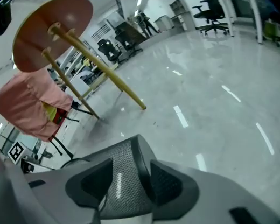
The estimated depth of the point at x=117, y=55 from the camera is 2433 millimetres.
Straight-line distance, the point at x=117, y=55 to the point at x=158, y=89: 2711 millimetres.
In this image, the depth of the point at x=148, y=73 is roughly 819 millimetres.
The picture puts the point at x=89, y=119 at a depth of 890 millimetres.
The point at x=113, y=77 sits 371 millimetres from the camera.
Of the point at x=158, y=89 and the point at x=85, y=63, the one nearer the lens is the point at x=158, y=89.
